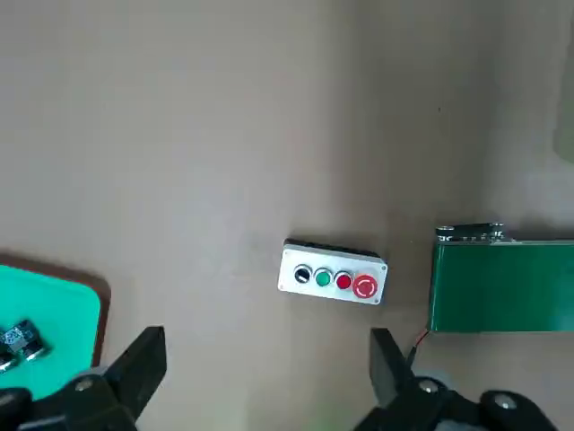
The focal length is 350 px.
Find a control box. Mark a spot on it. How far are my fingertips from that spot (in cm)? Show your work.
Where the fingertips would meet: pixel (270, 333), depth: about 15.6 cm
Control box: pixel (334, 274), depth: about 55.6 cm
Ahead = object depth - fingertip depth = 55.6 - 15.6 = 40.0 cm
Right of the fingertips: about 8.1 cm
Down from the fingertips: about 3.5 cm
Total distance = sqrt(ahead^2 + right^2 + down^2) = sqrt(40.0^2 + 8.1^2 + 3.5^2) = 41.0 cm
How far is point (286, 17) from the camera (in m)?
0.55
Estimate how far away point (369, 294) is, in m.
0.54
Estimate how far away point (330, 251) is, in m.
0.57
